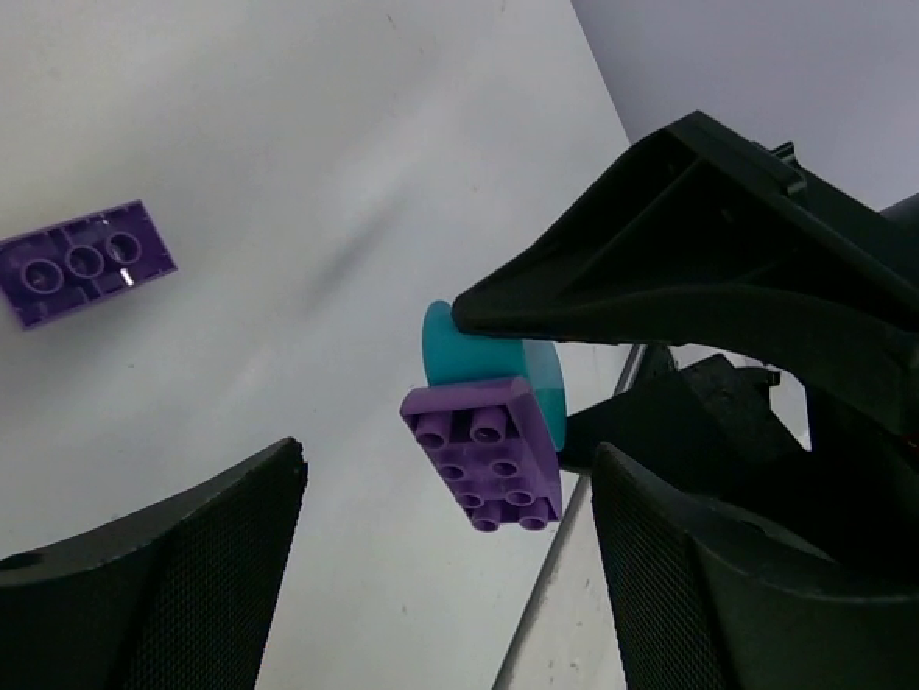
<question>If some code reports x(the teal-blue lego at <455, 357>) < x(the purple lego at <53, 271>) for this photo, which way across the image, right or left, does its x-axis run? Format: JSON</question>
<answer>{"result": "left"}</answer>
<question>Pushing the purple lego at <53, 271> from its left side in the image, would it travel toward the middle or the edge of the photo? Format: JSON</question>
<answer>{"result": "the middle"}</answer>
